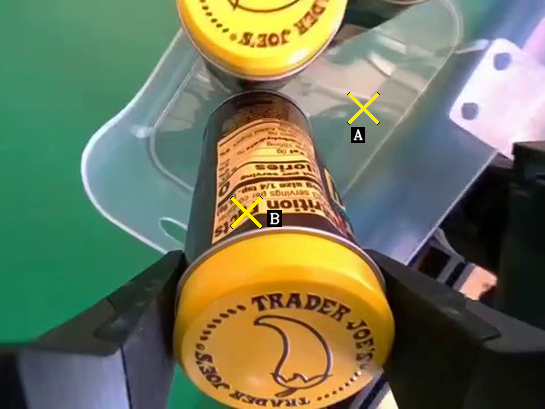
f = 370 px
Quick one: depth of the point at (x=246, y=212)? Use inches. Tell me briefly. The depth of the point at (x=246, y=212) is 3.2 inches.
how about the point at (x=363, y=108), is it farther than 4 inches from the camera Yes
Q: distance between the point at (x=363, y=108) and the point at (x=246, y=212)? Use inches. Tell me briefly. A string stretched from the point at (x=363, y=108) to the point at (x=246, y=212) would measure 6.5 inches.
